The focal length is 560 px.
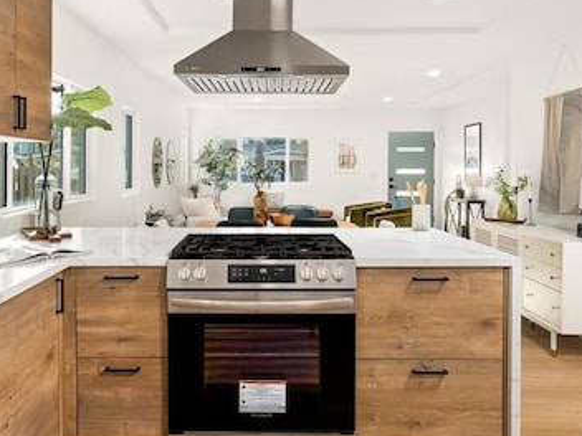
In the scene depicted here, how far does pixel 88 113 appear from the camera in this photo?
10.2 ft

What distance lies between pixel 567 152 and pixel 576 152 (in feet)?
0.37

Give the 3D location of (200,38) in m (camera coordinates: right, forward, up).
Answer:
(-0.81, 4.84, 1.61)

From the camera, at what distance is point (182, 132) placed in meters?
9.49

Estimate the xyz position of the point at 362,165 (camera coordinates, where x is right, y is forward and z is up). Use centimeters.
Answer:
(137, 1091, 103)

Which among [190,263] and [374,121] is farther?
[374,121]

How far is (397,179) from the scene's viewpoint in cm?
1100

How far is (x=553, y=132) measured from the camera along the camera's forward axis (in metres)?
4.68

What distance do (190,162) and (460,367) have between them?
8.58 m

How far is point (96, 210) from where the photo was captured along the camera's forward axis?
4515 millimetres

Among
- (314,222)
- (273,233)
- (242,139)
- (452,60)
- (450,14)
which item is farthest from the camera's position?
(242,139)

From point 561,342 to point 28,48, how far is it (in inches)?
153

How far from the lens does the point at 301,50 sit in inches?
98.8

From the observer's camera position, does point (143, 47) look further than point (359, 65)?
No

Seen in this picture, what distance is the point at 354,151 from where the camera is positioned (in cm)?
1088

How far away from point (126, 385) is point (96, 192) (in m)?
2.66

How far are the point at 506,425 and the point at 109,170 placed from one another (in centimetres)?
380

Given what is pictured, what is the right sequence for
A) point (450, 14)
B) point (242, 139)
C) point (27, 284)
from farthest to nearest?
point (242, 139)
point (450, 14)
point (27, 284)

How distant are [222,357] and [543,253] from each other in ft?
9.04

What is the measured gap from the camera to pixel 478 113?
8.70 meters

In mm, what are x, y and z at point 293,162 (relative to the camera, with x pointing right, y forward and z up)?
(33, 10897, 1098)

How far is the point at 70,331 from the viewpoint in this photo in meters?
2.16

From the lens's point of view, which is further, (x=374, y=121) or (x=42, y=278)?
(x=374, y=121)
